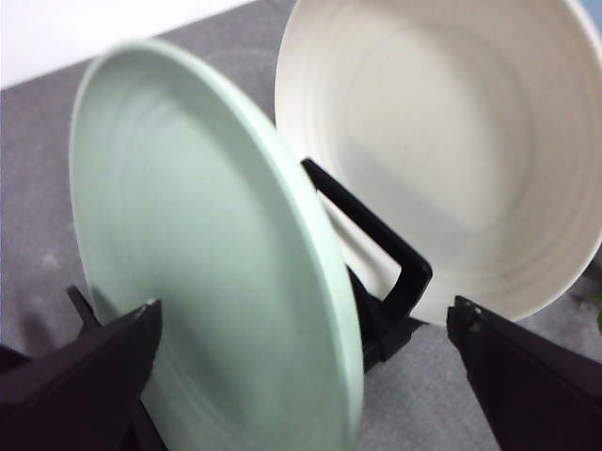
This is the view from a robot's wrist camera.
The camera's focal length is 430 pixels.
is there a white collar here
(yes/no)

No

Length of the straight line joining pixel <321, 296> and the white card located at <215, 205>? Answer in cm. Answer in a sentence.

I can't spot any white card.

Depth check: is the plate located at <207, 272> in front of pixel <28, 301> from the camera's point of view? (yes/no)

Yes

